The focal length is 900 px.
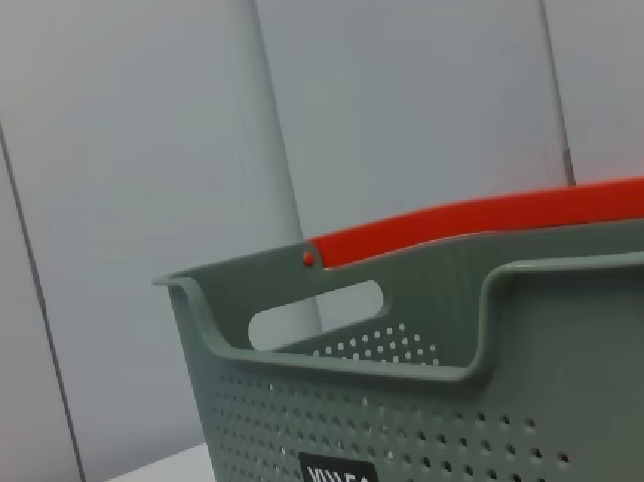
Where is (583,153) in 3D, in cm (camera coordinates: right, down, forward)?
(16.6, -5.6, 58.2)

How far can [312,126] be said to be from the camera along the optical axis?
2.839ft

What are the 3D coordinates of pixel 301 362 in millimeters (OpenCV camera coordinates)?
(-9, 52, 381)

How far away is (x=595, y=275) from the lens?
26.4cm

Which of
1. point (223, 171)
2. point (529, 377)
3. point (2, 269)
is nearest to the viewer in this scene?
point (529, 377)

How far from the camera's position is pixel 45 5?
32.78 inches

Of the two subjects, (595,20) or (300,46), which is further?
(300,46)

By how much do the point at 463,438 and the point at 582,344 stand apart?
2.63 inches

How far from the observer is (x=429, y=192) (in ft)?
2.392

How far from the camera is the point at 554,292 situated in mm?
276

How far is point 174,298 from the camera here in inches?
19.12

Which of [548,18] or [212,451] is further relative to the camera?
[548,18]

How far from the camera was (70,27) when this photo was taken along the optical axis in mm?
843

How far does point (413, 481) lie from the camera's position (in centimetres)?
34.6

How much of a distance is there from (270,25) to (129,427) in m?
0.419

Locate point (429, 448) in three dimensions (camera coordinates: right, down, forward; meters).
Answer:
(0.040, 0.077, 0.335)

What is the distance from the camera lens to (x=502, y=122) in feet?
2.107

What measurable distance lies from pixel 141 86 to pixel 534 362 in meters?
0.664

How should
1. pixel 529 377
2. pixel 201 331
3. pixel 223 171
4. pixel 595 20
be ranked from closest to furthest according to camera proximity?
pixel 529 377 → pixel 201 331 → pixel 595 20 → pixel 223 171

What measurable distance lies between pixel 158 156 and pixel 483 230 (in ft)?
1.268

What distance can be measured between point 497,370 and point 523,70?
1.189 feet

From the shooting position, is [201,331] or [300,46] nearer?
[201,331]

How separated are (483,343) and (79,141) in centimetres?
63.4
